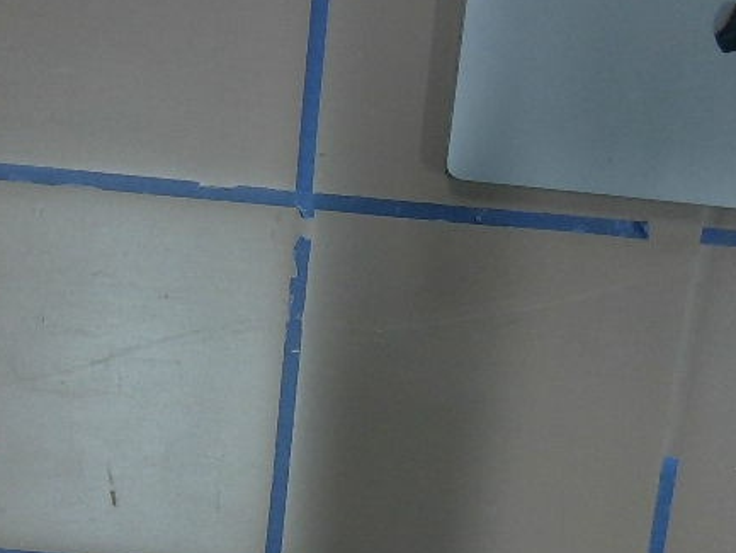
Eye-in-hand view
Need depth of the point at x=543, y=39 from the camera.
Close to 46 cm.
How far back from the lens is the point at x=716, y=133?
Looks like 47 cm.
For this image, determine the depth of the point at x=384, y=300.
Looks like 48 cm.
Looking at this photo, what's the depth of the point at x=560, y=237?
48 cm, roughly.
Less than 100 cm from the camera: is that where the point at x=571, y=167 is? (yes/no)
Yes
What's the depth to the point at x=48, y=484?
Its depth is about 48 cm.
What's the camera's distance to the point at x=522, y=126?
About 47 cm from the camera.
how far the point at x=48, y=484 from the point at x=716, y=133
Estimated: 45 cm.
